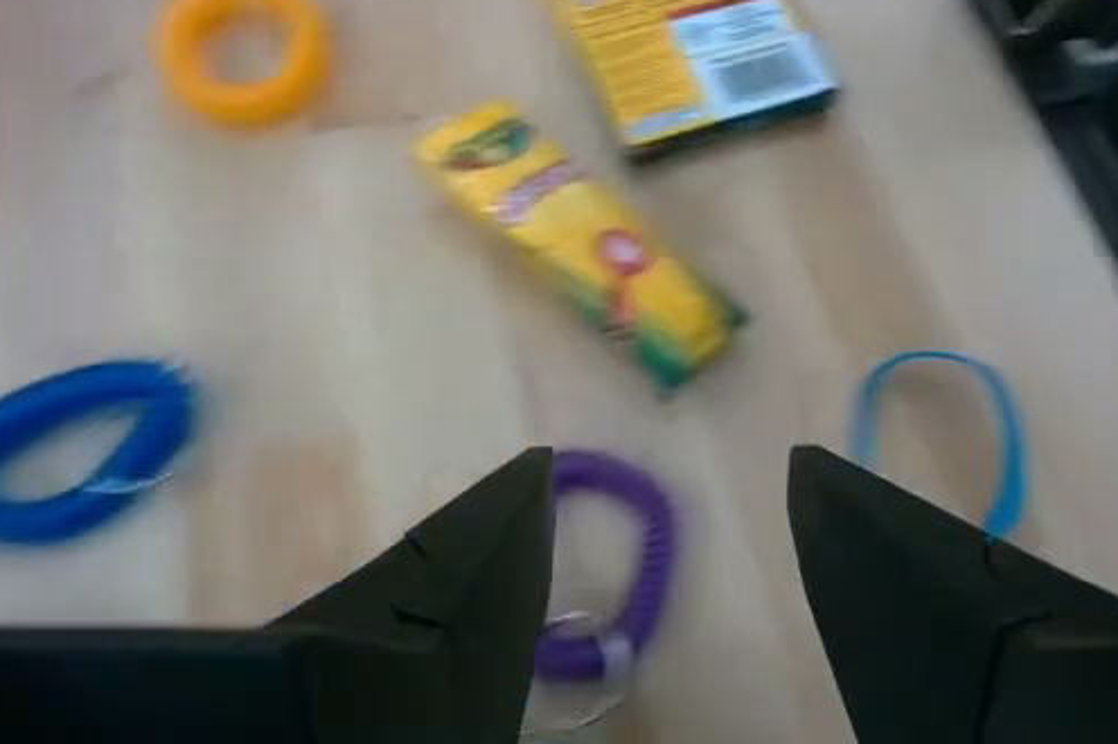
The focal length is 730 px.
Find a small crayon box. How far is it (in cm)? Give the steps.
Location: (503, 170)
Edges: (449, 122), (713, 357)
Span in the image = sqrt((713 - 449)**2 + (357 - 122)**2) = 353 px
Physical span ~ 9.5 cm
Depth = focal length * physical span / span in the image = 730 * 9.5 / 353 = 19.6 cm
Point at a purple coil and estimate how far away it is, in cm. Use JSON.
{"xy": [593, 472], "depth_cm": 18.3}
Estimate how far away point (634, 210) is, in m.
0.218
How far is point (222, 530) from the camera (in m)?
0.175
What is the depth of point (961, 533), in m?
0.077
